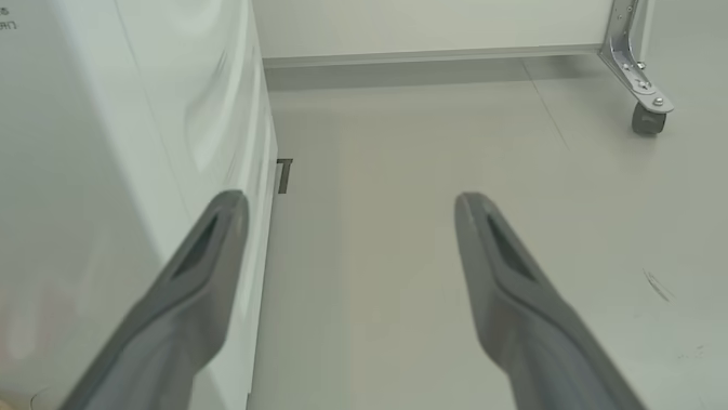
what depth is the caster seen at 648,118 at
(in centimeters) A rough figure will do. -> 79 centimeters
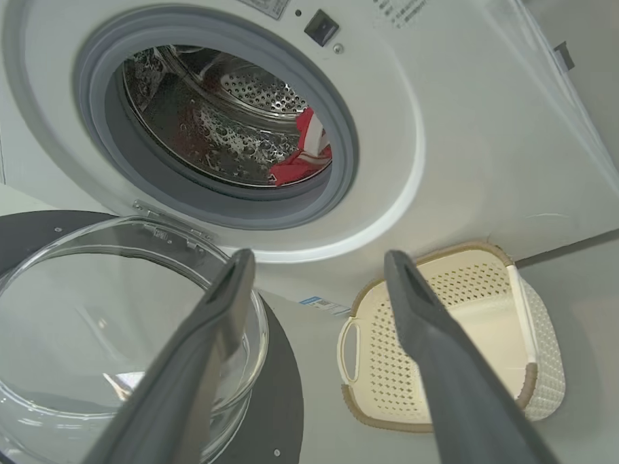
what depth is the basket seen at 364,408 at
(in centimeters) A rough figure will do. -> 46 centimeters
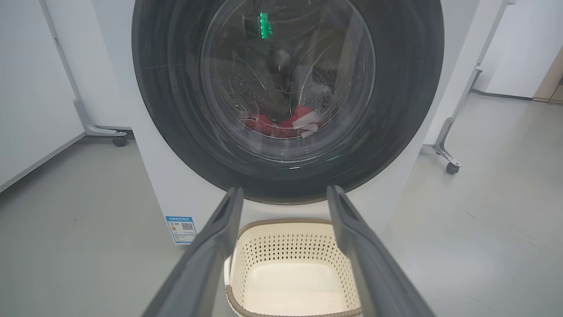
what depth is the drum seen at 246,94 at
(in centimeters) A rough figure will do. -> 44 centimeters
